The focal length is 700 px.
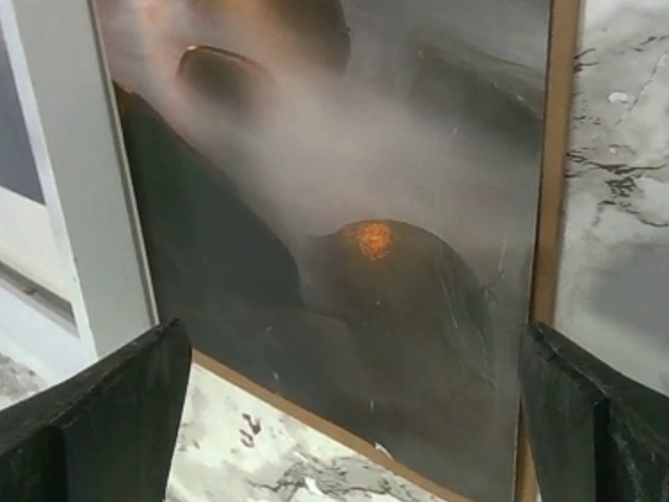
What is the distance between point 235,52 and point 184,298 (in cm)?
10.6

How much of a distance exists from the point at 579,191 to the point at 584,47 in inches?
1.17

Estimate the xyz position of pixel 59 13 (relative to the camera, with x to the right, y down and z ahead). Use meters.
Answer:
(-0.088, -0.076, 0.228)

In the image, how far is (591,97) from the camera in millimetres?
134

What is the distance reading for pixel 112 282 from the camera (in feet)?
0.89

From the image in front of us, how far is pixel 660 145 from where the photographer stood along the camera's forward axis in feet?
0.42

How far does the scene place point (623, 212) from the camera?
139mm

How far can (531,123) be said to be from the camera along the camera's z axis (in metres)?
0.14

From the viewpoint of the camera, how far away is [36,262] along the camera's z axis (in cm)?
35.6

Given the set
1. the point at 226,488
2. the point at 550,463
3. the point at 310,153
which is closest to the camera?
the point at 550,463

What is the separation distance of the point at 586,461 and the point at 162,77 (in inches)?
6.98

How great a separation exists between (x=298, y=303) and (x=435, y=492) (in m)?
0.07

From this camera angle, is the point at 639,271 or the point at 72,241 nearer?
the point at 639,271

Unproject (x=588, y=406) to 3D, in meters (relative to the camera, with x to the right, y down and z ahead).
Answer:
(0.036, 0.022, 0.097)

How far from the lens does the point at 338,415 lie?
22.8cm

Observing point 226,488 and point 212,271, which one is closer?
point 212,271

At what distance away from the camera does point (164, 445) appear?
137 millimetres

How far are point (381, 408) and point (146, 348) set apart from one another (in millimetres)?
99

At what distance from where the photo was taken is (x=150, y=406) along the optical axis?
0.420 ft

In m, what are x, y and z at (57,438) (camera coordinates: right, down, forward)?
(-0.036, 0.025, 0.093)

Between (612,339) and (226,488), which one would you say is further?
(226,488)

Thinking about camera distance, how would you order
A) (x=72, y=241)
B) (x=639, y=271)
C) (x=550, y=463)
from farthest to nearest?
(x=72, y=241)
(x=639, y=271)
(x=550, y=463)

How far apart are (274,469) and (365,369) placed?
89 mm
